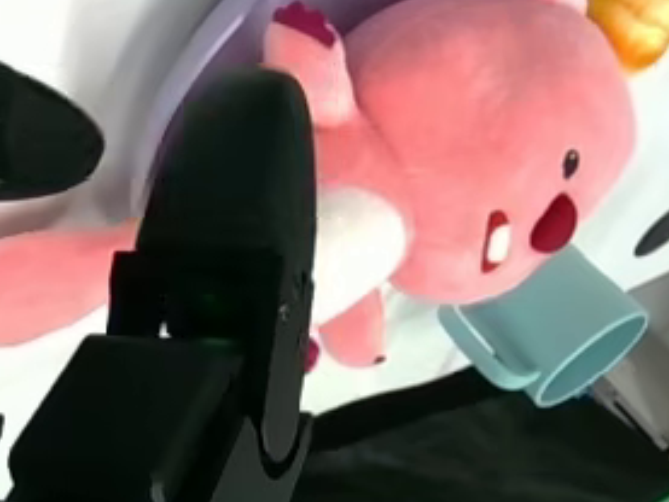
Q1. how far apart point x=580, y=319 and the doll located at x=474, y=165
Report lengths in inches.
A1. Roughly 9.4 in

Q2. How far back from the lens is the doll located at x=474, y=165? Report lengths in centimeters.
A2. Roughly 31.4 cm

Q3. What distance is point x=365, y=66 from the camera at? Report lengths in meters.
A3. Roughly 0.323 m

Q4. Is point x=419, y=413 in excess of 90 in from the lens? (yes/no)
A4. No

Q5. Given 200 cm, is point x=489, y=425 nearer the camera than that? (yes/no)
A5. Yes

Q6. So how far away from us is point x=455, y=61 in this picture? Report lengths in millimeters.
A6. Roughly 315 mm

